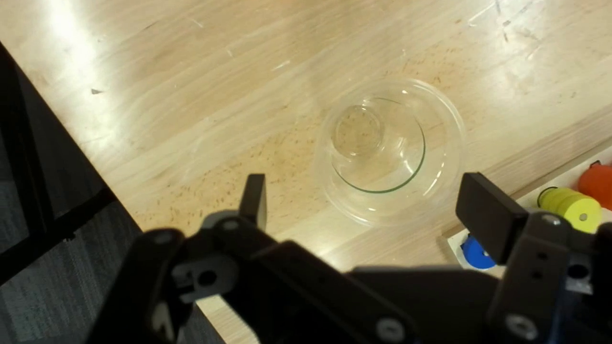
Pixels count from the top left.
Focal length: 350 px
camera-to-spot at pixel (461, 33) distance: 31 centimetres
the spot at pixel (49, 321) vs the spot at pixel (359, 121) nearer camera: The spot at pixel (359, 121)
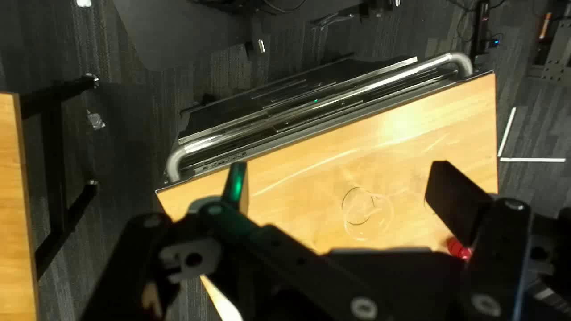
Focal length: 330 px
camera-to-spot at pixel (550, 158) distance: 200 centimetres
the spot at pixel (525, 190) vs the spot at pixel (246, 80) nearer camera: The spot at pixel (246, 80)
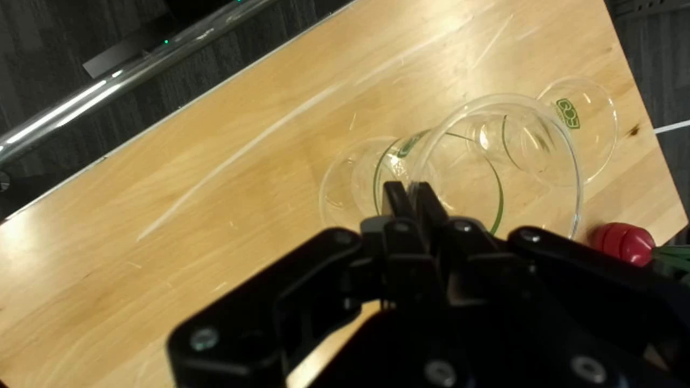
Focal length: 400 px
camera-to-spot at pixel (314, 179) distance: 39 centimetres
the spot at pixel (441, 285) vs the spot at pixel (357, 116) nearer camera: The spot at pixel (441, 285)
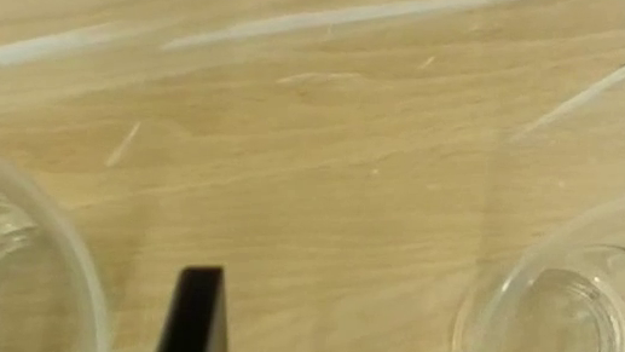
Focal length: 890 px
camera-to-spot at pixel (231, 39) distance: 32 centimetres
